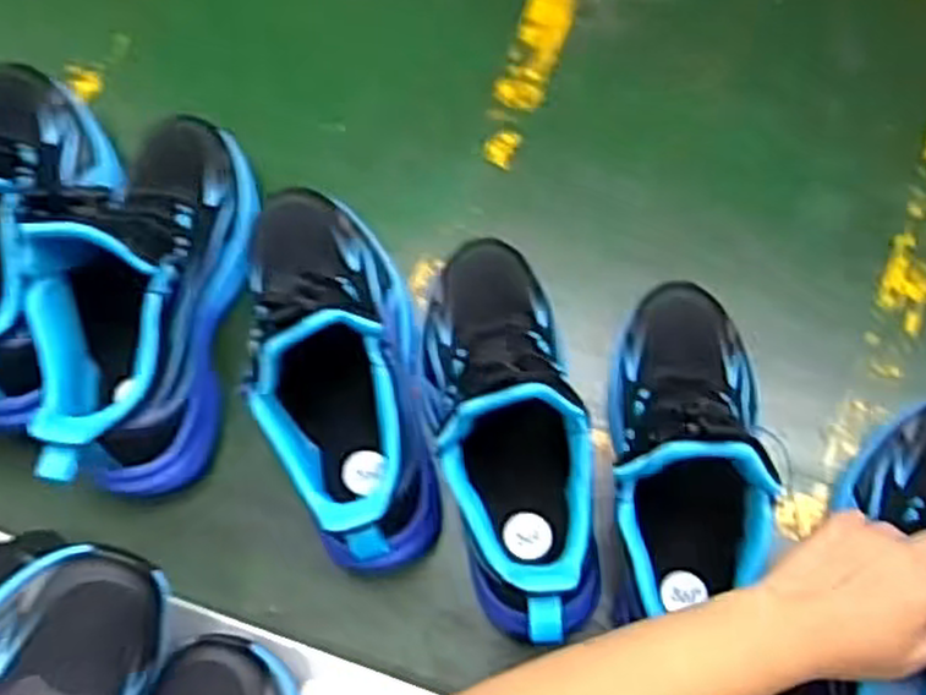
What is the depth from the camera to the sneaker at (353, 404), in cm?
54.5
